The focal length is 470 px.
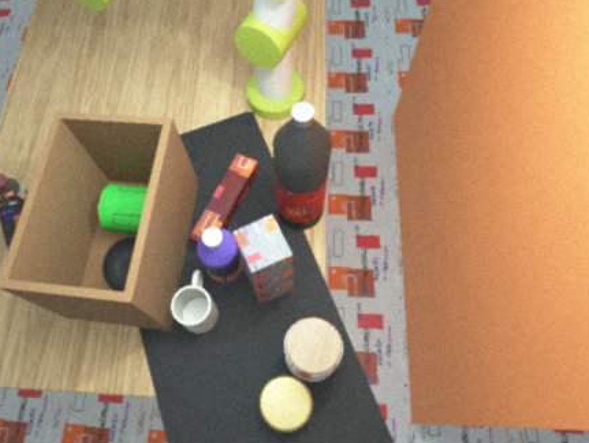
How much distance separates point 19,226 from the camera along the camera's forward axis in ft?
2.159

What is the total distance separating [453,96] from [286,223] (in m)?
0.516

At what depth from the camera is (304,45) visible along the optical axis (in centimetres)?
107.0

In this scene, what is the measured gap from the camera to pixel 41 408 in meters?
1.375

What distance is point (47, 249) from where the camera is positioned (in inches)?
28.38

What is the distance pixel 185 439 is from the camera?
0.747 m

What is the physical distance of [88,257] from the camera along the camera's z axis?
864mm

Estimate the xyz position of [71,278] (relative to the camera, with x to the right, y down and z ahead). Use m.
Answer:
(-0.403, 0.102, 0.807)

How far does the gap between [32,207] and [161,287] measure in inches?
9.20

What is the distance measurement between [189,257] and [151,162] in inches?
7.56

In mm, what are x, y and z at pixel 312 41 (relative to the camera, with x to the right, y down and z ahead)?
(37, -405, 1074)

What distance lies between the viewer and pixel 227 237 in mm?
754

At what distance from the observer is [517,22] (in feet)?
2.598

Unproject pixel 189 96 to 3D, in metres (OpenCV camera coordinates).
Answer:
(-0.233, -0.276, 1.018)

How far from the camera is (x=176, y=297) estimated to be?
30.21 inches

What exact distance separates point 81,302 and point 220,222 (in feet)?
0.953

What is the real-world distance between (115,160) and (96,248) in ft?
0.574
